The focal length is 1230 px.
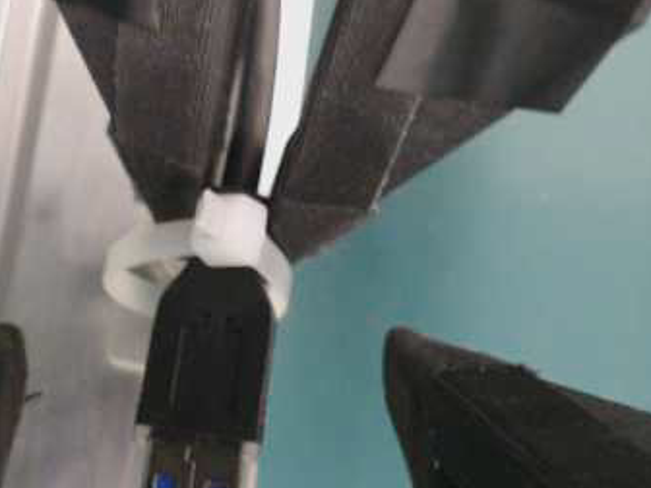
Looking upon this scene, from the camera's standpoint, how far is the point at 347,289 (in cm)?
21.8

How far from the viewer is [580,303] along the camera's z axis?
226mm

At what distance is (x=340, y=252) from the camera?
21.9 cm

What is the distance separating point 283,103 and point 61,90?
3.6 cm

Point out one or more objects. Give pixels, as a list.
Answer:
- white ring [142,256]

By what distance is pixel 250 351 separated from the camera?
14.6 cm

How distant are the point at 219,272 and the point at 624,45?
0.406 ft

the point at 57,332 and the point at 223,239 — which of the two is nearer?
the point at 223,239

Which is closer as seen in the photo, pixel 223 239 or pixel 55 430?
pixel 223 239

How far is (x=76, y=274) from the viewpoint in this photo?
0.184 meters

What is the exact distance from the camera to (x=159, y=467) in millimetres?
139

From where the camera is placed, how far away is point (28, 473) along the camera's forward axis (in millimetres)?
173

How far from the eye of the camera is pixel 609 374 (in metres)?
0.223

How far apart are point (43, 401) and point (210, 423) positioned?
0.044 meters

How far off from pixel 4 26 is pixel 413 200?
78 millimetres

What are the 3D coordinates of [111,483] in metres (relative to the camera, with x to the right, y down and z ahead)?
(-0.031, 0.034, 0.175)

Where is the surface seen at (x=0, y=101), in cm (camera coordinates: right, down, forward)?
(-5.0, -2.2, 19.0)

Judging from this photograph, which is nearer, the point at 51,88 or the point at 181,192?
the point at 181,192
